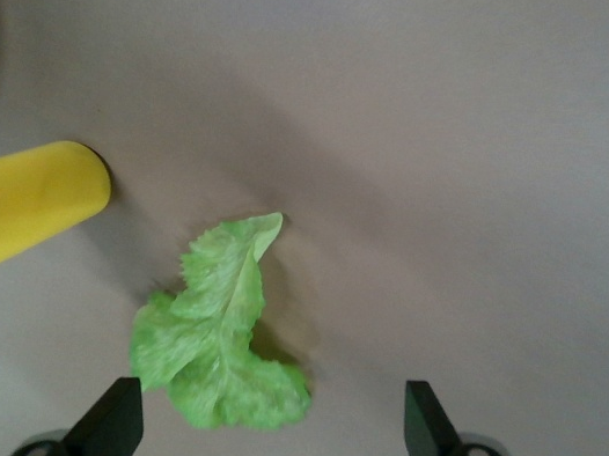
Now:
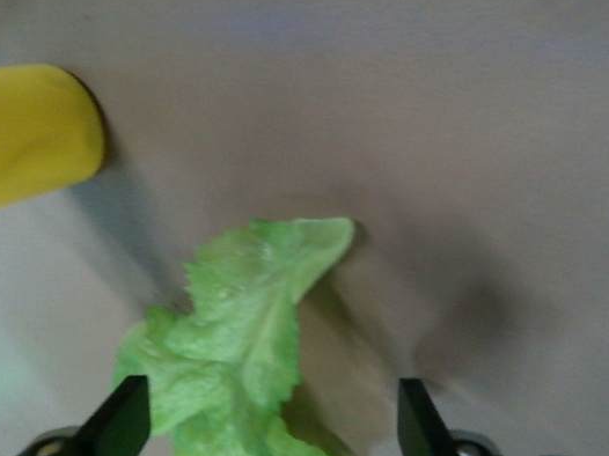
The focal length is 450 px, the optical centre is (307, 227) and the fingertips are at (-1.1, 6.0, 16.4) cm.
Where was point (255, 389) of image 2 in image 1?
[235, 323]
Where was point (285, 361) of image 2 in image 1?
[255, 297]
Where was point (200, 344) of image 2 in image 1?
[194, 307]
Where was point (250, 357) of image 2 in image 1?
[228, 307]
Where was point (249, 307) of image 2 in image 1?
[224, 276]
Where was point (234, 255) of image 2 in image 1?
[212, 245]
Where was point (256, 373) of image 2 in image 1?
[234, 315]
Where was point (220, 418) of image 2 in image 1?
[208, 361]
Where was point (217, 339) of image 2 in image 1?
[205, 302]
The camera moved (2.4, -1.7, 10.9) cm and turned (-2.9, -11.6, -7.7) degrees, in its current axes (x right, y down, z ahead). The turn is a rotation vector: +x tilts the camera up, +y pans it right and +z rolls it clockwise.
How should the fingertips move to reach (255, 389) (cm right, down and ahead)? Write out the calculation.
Match in image 1: (235, 323)
Lens distortion: small
Corrected for the turn = (235, 323) rotated by (2.9, 11.6, 7.7) degrees = (316, 294)
Shift in y = 294 - 389 = -95 px
Pixels from centre = 294 - 227 = 67 px
Depth = (focal length * move down - pixels from centre * move ahead) / shift = (450 * (-1.7) - 67 * 10.9) / (-95) = (-765 - 730.3) / (-95) = -1495.3 / (-95) = 15.7 cm
Right of the camera = (x - centre x) * depth / focal length = (255 - 307) * 15.7 / 450 = -1.8 cm
Down from the camera = (y - centre y) * depth / focal length = (389 - 227) * 15.7 / 450 = 5.7 cm
From the fingertips = (right, down, depth) - fingertips = (-1.8, 5.7, 15.7) - (-1.1, 6.0, 16.4) = (-0.7, -0.3, -0.7) cm
Would the fingertips close on that exact spot? yes
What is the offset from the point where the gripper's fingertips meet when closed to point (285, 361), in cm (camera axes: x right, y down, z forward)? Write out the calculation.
Match in image 1: (255, 297)
Lens distortion: small
Corrected for the turn = (255, 297) rotated by (2.9, 11.6, 7.7) degrees = (339, 272)
Shift in y = 272 - 361 = -89 px
Pixels from centre = 272 - 227 = 45 px
Depth = (focal length * move down - pixels from centre * move ahead) / shift = (450 * (-1.7) - 45 * 10.9) / (-89) = (-765 - 490.5) / (-89) = -1255.5 / (-89) = 14.1 cm
Right of the camera = (x - centre x) * depth / focal length = (285 - 307) * 14.1 / 450 = -0.7 cm
Down from the camera = (y - centre y) * depth / focal length = (361 - 227) * 14.1 / 450 = 4.2 cm
From the fingertips = (right, down, depth) - fingertips = (-0.7, 4.2, 14.1) - (-1.1, 6.0, 16.4) = (0.4, -1.8, -2.3) cm
Would the fingertips close on that exact spot? no
